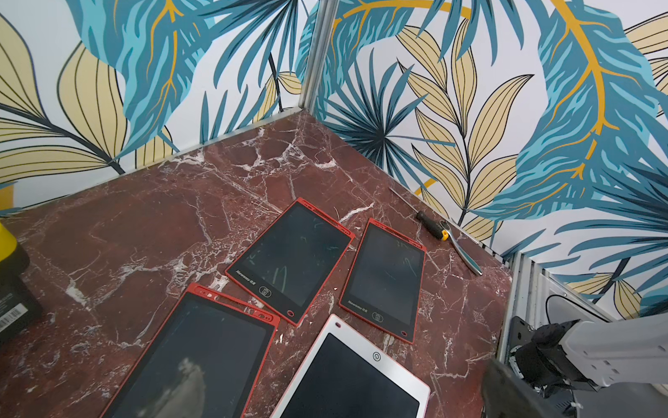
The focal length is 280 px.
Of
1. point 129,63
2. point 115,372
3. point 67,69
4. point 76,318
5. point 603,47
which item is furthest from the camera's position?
point 603,47

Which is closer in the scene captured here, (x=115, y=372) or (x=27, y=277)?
(x=115, y=372)

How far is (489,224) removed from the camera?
0.744 m

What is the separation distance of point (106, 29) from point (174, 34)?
0.334ft

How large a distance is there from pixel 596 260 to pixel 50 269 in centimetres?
102.5

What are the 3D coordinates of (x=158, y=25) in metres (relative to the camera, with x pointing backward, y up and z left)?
(-0.457, 0.273, 0.278)

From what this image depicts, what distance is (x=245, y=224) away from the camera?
0.529 metres

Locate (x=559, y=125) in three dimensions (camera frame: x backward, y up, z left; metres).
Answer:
(-0.566, 0.160, -0.464)

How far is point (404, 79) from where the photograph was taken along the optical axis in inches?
27.81

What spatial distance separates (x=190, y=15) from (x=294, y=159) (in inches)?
12.59

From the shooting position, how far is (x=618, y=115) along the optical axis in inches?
19.99

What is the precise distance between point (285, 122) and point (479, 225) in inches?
23.61

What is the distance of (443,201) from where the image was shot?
792 millimetres

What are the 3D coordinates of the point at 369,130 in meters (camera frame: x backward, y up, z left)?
(-0.828, 0.216, -0.105)

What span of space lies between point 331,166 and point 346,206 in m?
0.131

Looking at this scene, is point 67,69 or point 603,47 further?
point 603,47

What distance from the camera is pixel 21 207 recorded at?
434mm

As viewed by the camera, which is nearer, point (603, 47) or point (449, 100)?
point (603, 47)

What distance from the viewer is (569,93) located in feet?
1.752

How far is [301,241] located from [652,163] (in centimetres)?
67.6

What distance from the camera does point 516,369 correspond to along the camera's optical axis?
1.580 feet

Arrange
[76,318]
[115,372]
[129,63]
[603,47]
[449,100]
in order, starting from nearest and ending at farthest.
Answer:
[115,372] < [76,318] < [129,63] < [603,47] < [449,100]

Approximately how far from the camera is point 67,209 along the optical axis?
1.469 ft
